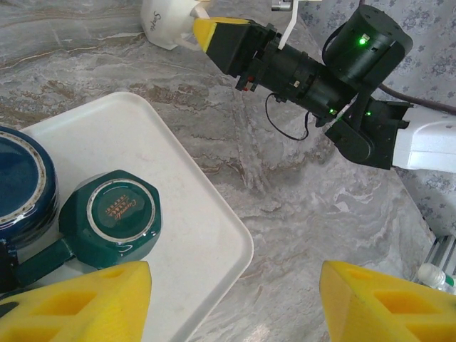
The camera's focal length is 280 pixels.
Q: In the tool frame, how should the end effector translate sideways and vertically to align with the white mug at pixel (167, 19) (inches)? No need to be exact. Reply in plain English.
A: To line the gripper up with the white mug at pixel (167, 19) in its own frame, it should move 3 in left and 4 in up.
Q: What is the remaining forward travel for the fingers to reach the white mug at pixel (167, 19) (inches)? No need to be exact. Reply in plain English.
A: The gripper's remaining advance to be level with the white mug at pixel (167, 19) is 13 in.
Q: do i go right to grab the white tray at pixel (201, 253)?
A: no
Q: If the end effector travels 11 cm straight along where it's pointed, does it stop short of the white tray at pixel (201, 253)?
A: yes
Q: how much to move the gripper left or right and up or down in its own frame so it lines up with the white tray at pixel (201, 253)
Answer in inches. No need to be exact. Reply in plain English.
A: In the gripper's own frame, pointing the fingers straight at the white tray at pixel (201, 253) calls for a shift of 2 in left and 6 in down.
